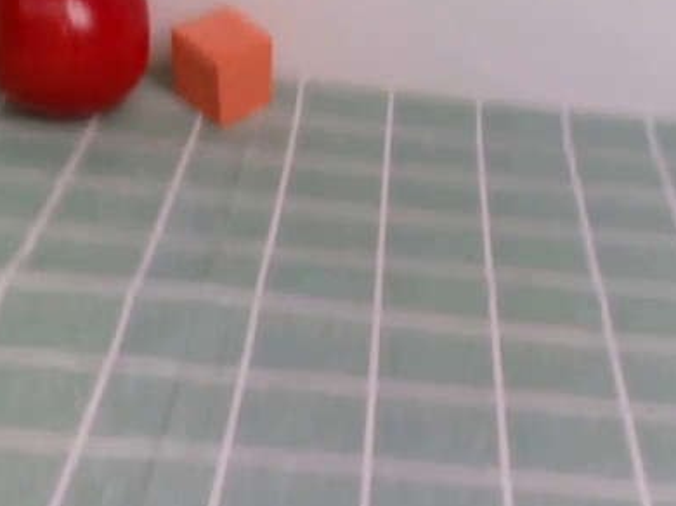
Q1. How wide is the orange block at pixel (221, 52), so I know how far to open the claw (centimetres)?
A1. Maybe 4.8 cm.

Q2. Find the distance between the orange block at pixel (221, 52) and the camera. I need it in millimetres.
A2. 516 mm or so.

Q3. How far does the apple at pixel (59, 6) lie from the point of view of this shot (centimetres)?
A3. Around 47.0 cm.

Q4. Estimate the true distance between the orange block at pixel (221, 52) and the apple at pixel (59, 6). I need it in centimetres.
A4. Just about 7.8 cm.

